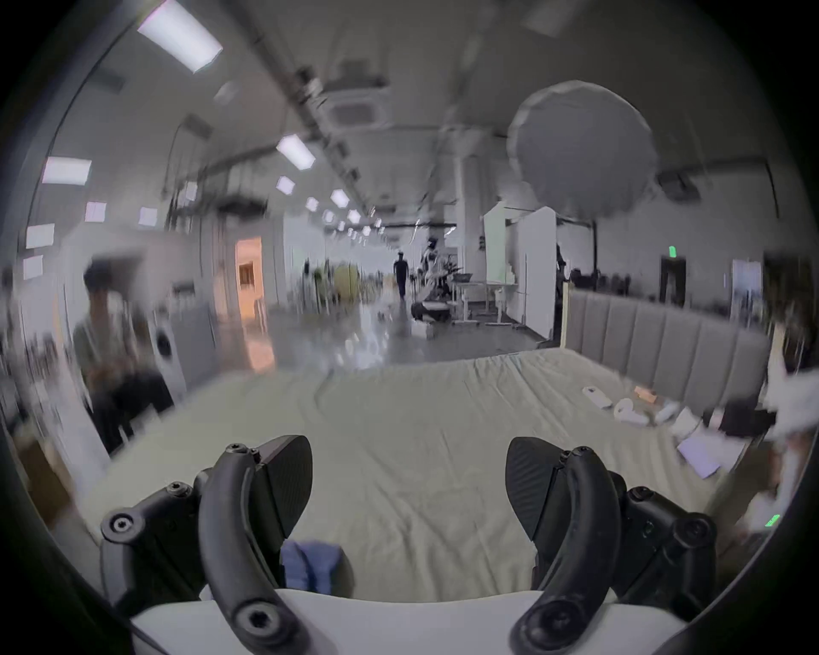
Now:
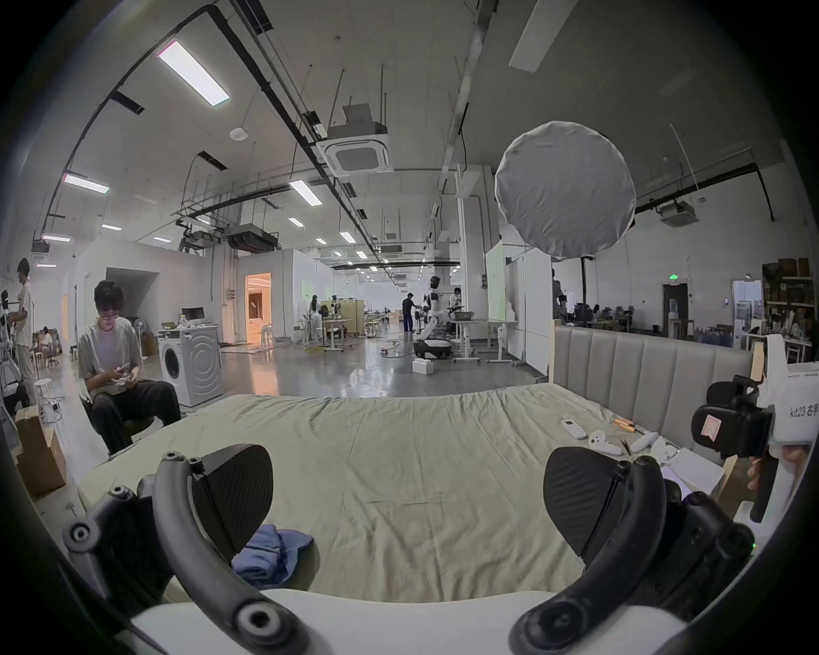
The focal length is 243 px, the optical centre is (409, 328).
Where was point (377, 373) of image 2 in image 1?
[372, 338]
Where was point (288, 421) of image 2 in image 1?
[290, 399]
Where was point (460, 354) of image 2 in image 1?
[459, 317]
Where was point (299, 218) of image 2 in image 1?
[289, 182]
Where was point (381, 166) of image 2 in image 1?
[379, 122]
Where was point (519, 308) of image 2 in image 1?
[519, 270]
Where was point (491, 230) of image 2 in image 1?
[489, 191]
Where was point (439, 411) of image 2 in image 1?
[454, 380]
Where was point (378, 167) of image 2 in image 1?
[375, 123]
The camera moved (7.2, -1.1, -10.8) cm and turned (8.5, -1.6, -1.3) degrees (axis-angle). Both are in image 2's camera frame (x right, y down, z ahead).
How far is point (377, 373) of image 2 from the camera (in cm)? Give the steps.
Match in image 1: (372, 338)
Lens distortion: small
With the camera's turn undone = (372, 338) rotated by (-8.5, 1.6, 1.3) degrees = (378, 374)
Shift in x = 378 − 377 = 1 px, too small to triangulate
Depth by eye ≈ 361.7 cm
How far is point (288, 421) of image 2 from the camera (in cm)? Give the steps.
Match in image 1: (290, 399)
Lens distortion: too large to triangulate
Depth by eye ≈ 91.4 cm
